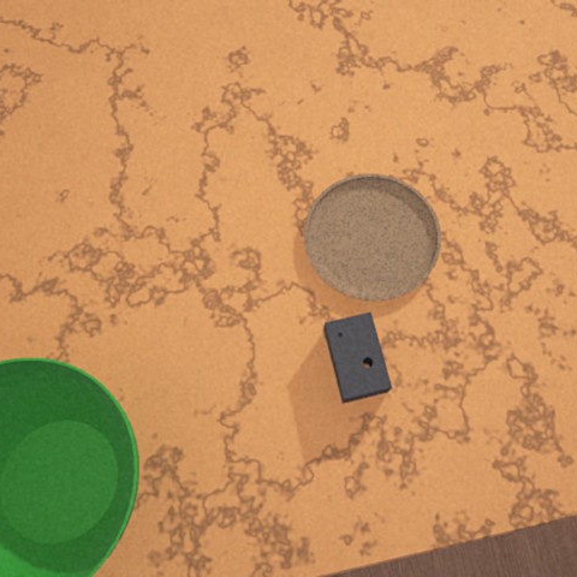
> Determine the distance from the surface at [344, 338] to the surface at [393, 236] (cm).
12.3 cm
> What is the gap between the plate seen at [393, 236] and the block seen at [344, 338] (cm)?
1.7 cm
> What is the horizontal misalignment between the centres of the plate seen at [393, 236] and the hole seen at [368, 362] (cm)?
12.8 cm
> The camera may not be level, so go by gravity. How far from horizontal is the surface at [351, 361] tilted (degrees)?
0 degrees
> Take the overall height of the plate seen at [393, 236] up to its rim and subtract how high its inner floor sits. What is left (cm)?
0.7 cm
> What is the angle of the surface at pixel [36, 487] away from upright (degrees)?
90 degrees
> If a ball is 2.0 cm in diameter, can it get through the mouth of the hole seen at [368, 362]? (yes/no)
no
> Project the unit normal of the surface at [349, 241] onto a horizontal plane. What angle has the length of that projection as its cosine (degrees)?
90 degrees
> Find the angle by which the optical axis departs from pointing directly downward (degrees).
18 degrees
